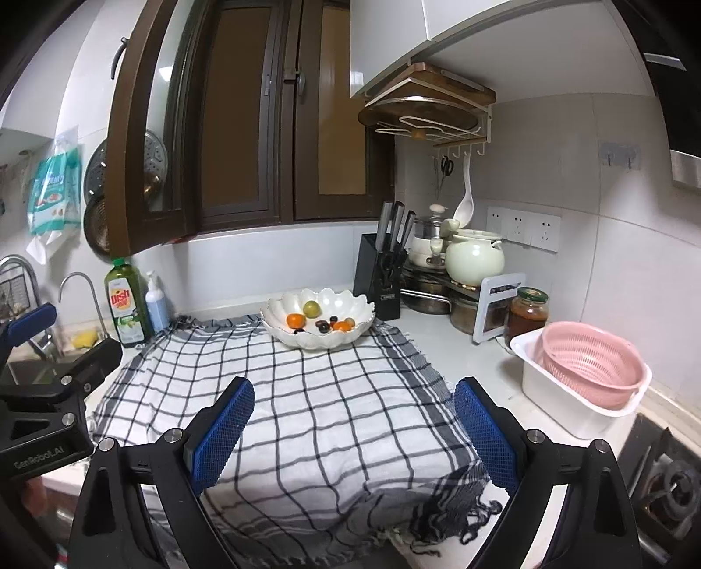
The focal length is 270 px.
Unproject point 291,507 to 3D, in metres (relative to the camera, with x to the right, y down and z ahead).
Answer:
(-0.092, 0.298, 0.300)

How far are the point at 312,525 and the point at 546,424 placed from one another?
42.2 centimetres

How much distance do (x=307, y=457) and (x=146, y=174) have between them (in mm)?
741

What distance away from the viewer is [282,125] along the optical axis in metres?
0.687

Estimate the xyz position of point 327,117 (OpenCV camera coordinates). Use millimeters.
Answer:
(-90, -605, 740)

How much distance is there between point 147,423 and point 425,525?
1.496 feet

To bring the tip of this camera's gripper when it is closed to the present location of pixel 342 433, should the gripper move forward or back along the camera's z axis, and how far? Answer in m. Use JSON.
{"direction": "forward", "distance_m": 0.243}

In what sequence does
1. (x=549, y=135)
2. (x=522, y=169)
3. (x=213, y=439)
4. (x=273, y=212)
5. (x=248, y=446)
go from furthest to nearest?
(x=273, y=212), (x=522, y=169), (x=549, y=135), (x=248, y=446), (x=213, y=439)

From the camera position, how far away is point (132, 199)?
0.355 meters

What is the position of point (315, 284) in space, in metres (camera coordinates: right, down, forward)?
(-0.123, -0.053, 0.844)

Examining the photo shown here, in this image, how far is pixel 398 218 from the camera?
0.617 meters

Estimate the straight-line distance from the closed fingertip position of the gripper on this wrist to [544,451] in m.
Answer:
0.092

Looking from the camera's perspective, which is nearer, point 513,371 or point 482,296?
point 513,371

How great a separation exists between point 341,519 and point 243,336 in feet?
1.652

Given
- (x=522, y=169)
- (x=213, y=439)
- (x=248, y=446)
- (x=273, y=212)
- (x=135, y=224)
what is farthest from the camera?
(x=273, y=212)

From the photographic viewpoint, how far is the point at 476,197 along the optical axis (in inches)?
29.61

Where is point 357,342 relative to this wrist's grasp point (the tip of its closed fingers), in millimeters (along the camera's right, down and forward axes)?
(5, 62, 506)

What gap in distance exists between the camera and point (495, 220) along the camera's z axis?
0.698 metres

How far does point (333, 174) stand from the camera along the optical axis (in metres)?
0.821

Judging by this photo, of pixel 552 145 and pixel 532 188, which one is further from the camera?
pixel 532 188

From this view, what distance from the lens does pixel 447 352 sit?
59.3 cm

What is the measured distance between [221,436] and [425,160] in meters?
0.949

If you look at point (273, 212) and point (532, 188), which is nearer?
point (532, 188)

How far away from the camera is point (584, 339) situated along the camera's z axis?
1.413ft

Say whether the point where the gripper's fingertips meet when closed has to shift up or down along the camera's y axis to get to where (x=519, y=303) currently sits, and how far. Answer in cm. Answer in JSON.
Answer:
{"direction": "up", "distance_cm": 3.1}

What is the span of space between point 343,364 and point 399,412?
17.9 centimetres

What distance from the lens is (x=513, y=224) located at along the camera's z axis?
641 millimetres
